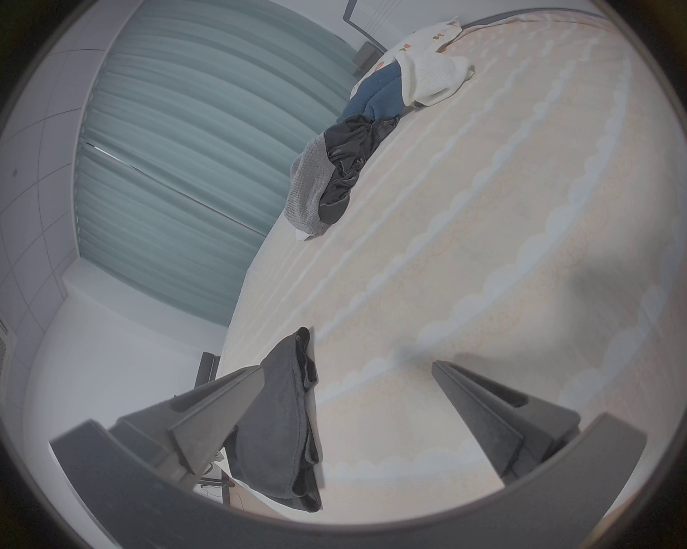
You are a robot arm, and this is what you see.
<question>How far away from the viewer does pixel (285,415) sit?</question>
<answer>It's about 0.174 m away.</answer>
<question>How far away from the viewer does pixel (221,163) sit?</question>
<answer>It's about 1.169 m away.</answer>
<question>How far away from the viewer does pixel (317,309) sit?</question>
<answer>It's about 0.260 m away.</answer>
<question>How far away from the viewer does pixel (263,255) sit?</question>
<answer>It's about 1.083 m away.</answer>
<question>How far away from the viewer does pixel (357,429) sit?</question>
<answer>It's about 0.124 m away.</answer>
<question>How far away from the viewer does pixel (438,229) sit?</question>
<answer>It's about 0.148 m away.</answer>
